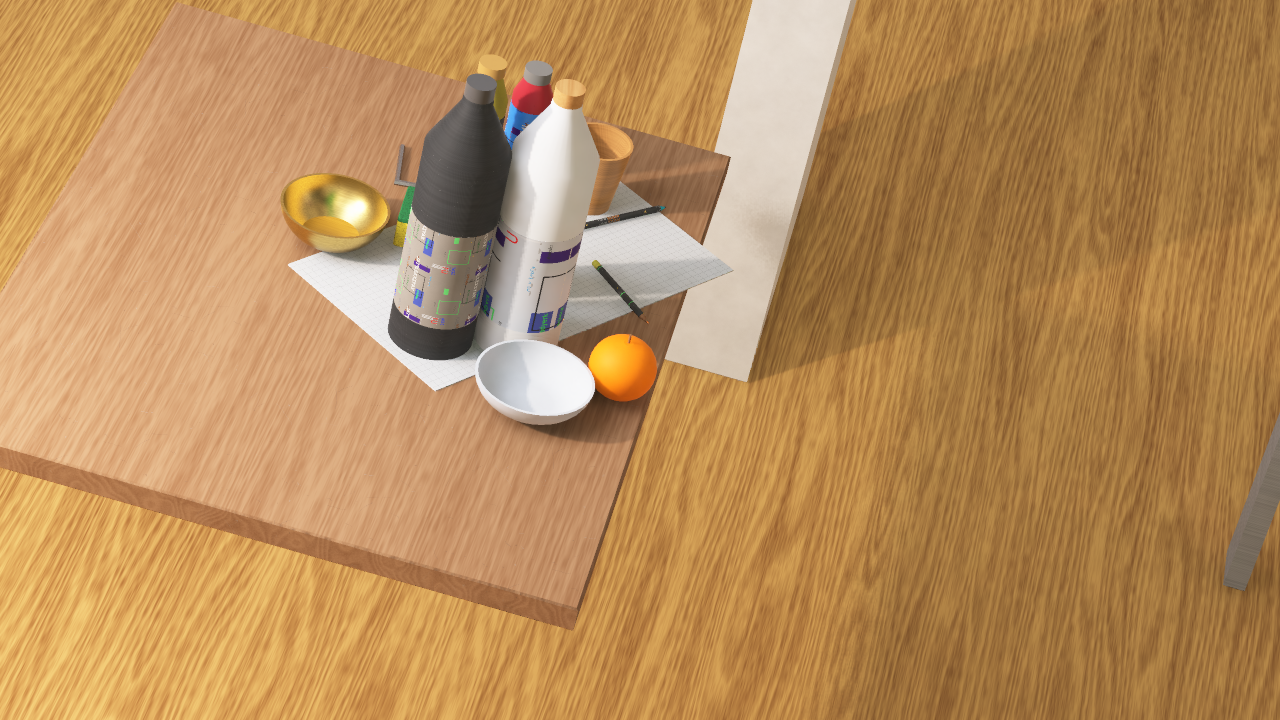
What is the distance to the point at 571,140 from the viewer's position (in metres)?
3.700

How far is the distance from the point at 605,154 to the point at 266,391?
553 mm

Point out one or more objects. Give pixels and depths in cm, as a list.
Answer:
- bottle (540,224): 373.7 cm
- pencil (619,290): 396.6 cm

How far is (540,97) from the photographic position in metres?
4.082

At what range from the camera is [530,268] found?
3.769 metres

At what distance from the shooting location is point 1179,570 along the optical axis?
5232 mm

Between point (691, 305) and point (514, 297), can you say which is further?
point (691, 305)

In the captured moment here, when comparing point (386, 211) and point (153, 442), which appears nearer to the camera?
point (153, 442)

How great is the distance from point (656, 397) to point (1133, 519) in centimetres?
69.3

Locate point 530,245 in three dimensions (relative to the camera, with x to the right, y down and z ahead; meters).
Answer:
(-0.109, -0.114, 3.753)

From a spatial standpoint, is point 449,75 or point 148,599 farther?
point 449,75

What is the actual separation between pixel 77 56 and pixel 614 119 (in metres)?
0.830

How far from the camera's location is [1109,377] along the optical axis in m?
5.566

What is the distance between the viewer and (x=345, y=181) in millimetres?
3972

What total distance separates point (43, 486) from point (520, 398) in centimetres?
129.3

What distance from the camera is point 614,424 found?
12.450 feet

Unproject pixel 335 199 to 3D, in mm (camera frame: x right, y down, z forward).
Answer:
(-321, -169, 3976)

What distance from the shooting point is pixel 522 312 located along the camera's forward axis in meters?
3.802
